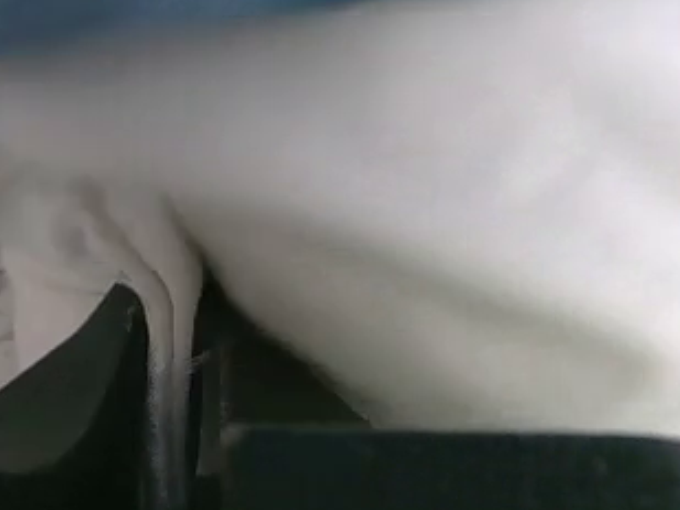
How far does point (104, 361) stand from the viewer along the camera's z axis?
0.308 ft

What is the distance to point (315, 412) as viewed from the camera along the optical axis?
83 mm

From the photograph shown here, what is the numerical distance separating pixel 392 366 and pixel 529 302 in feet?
0.067

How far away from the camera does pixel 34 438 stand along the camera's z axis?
0.236 feet

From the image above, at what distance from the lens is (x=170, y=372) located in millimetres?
104

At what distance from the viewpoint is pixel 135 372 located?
0.094m

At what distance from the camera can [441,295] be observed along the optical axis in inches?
4.79

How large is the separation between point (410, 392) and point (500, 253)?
0.023 meters

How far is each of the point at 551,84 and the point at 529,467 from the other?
0.324ft

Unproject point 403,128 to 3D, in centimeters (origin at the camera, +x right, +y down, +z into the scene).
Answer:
(0.9, -1.8, 12.1)

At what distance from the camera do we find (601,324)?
0.124 meters

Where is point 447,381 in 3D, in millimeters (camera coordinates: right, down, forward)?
(15, 17, 125)

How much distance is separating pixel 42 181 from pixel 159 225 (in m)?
0.024

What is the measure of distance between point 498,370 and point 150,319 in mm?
49

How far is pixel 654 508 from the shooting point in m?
0.034

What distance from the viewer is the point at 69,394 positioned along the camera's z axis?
84 millimetres

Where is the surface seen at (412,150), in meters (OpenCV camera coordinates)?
(0.010, -0.015, 0.120)
